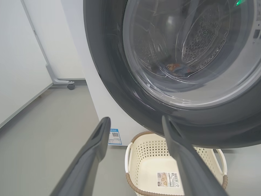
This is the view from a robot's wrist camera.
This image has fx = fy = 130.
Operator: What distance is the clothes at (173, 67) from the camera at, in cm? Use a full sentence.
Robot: Relative to the camera, the clothes at (173, 67) sits at a depth of 39.7 cm.
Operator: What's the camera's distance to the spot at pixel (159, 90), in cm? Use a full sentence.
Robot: The distance from the camera to the spot at pixel (159, 90) is 40.0 cm.
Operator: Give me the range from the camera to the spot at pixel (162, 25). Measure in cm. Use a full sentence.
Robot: The camera sees the spot at pixel (162, 25) at a depth of 33.6 cm.
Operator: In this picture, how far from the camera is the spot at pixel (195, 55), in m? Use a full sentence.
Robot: In this image, the depth of the spot at pixel (195, 55) is roughly 0.365 m.
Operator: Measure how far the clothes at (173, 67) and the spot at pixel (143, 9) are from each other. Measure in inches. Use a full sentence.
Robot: Taking depth into account, the clothes at (173, 67) and the spot at pixel (143, 9) are 7.1 in apart.
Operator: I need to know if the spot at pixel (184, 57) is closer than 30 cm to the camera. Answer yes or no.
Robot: No.
